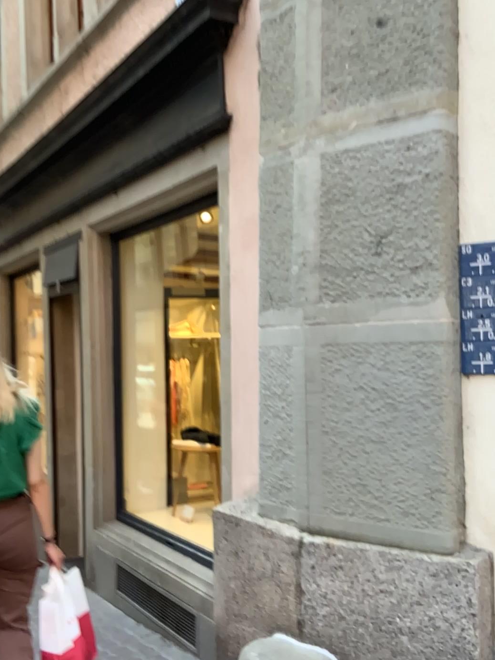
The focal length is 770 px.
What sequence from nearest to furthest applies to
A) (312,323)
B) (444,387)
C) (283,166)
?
(444,387) → (312,323) → (283,166)

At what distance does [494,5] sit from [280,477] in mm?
1896

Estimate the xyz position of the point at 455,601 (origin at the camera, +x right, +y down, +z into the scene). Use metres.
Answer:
(0.68, 0.90, 2.52)

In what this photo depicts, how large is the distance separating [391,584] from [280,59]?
2.04 m

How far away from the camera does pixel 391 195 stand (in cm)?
269

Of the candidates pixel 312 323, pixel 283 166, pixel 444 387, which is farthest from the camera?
pixel 283 166

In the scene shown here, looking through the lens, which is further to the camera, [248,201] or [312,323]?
[248,201]

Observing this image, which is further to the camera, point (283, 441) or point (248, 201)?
point (248, 201)

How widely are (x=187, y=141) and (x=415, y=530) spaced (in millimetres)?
2363

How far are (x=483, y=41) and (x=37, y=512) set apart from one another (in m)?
2.36

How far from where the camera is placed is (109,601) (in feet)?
15.8

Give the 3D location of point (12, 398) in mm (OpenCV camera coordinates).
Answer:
(-885, 258, 2887)

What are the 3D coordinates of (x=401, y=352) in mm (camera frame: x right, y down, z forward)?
(532, 76, 2639)

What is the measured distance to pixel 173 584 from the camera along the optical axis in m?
4.19

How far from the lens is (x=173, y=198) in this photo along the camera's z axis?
4.31m

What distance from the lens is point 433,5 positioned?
2.62 metres

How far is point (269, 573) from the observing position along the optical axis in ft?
9.75

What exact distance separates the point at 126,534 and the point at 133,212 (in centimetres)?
202

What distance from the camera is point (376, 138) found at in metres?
2.73

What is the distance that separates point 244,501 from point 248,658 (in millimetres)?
782

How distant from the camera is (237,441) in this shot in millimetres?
3407

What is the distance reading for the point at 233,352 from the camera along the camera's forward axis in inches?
134
